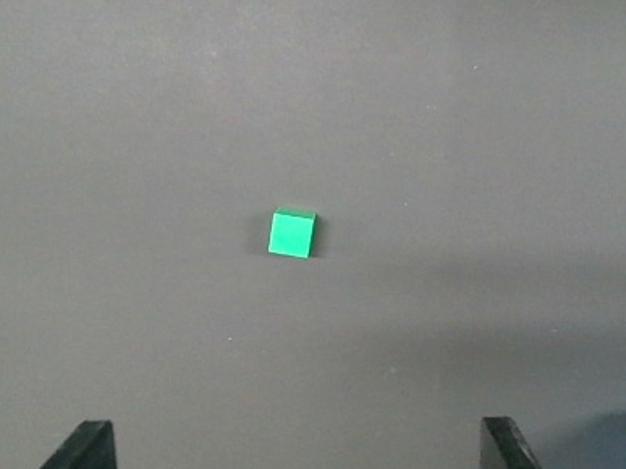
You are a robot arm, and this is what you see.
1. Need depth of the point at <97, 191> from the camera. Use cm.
~59.2 cm
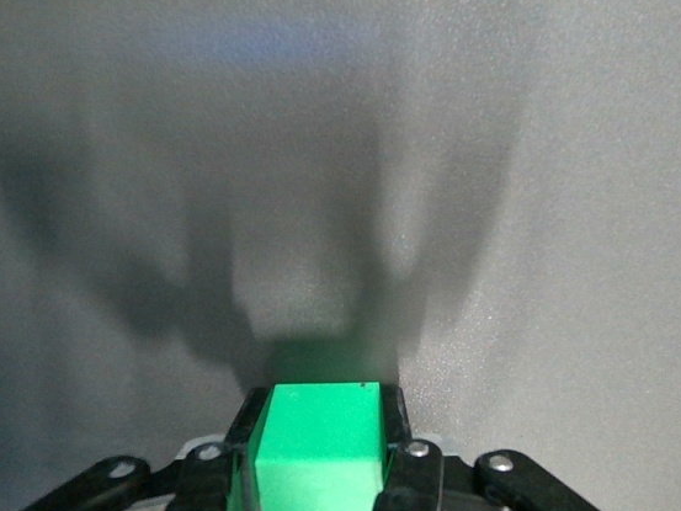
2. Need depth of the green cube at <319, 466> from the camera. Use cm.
~12.4 cm
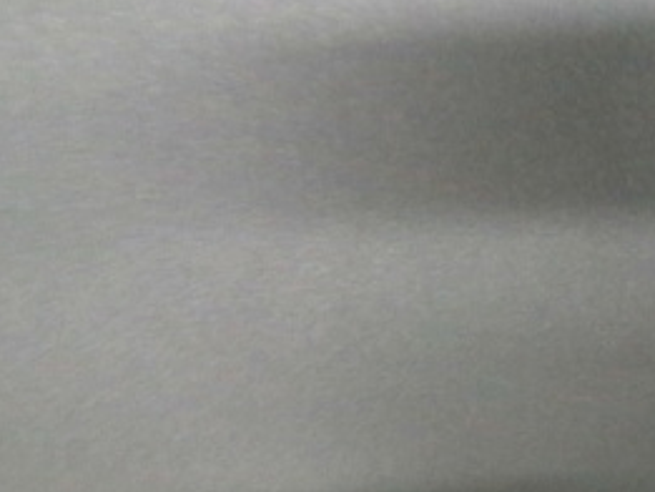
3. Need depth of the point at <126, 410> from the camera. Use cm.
~17.3 cm
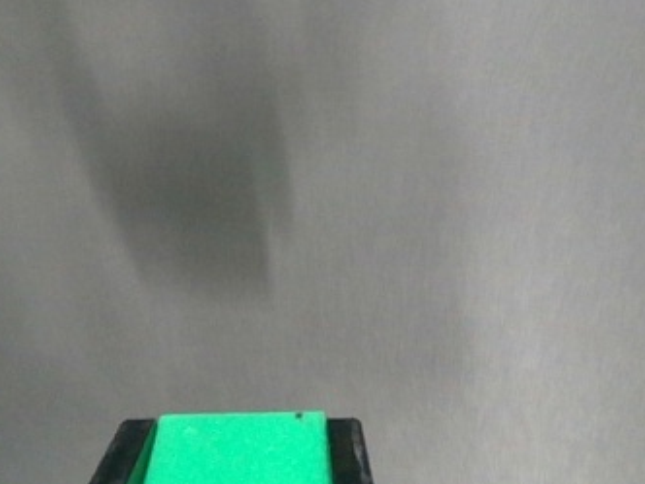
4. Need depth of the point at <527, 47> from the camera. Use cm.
~18.2 cm
